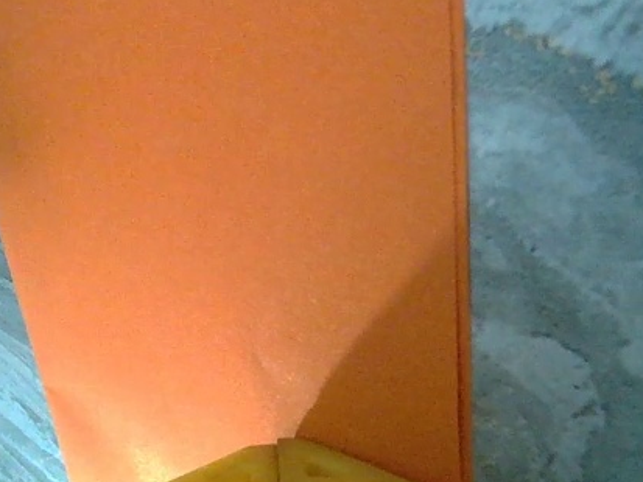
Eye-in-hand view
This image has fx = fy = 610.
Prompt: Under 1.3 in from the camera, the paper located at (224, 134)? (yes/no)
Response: no

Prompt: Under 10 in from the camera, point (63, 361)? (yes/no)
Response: yes

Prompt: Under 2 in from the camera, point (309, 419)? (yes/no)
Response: no

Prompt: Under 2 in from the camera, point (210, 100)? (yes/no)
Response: no

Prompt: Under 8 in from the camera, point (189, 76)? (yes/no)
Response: yes

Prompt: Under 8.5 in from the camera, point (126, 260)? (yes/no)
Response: yes

